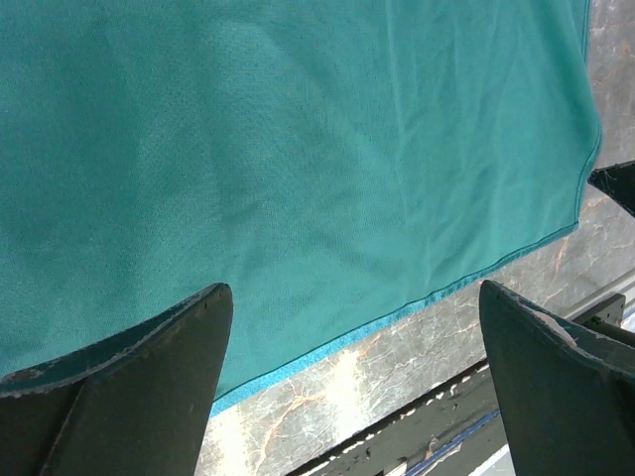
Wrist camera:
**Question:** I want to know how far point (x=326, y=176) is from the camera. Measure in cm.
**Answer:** 23.6 centimetres

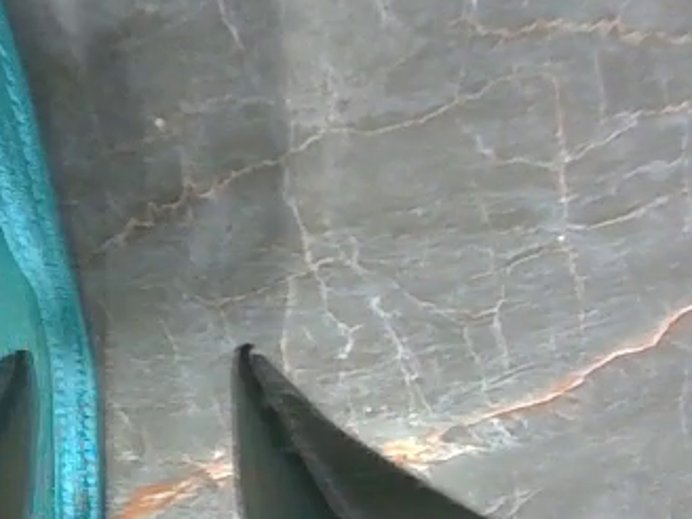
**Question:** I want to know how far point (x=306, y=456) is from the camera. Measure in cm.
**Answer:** 10.0 centimetres

